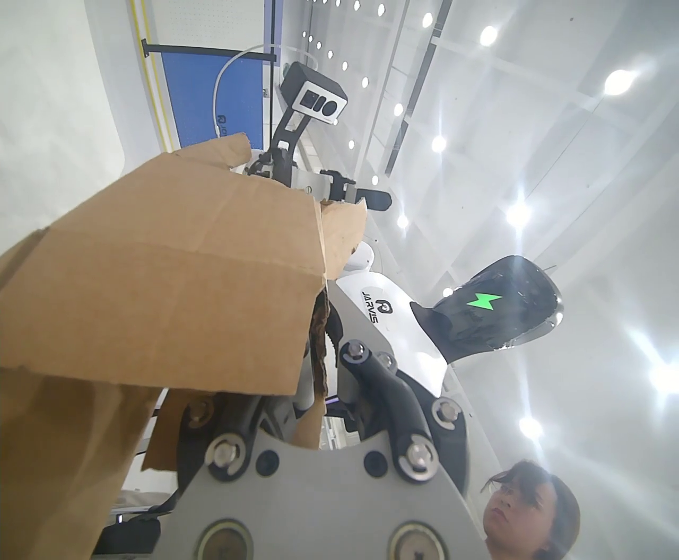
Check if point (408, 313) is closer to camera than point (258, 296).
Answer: No.
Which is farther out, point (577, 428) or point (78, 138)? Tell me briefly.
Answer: Point (577, 428).
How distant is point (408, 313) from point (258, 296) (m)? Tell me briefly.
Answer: Around 0.47 meters.
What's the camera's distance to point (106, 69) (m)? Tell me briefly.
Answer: Close to 1.53 meters.
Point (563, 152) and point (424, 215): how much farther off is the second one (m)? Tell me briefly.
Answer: Just about 1.99 meters.
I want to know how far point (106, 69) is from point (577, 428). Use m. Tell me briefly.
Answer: approx 6.02 meters
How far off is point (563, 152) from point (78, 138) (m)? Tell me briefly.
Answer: Somewhere around 4.74 meters.
